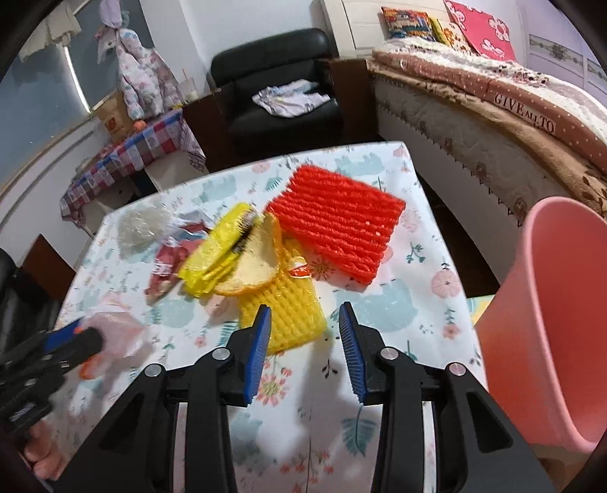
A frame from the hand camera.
> At which pixel can you see a pink wrapper, and how far away, in millimeters?
(167, 262), 181 mm
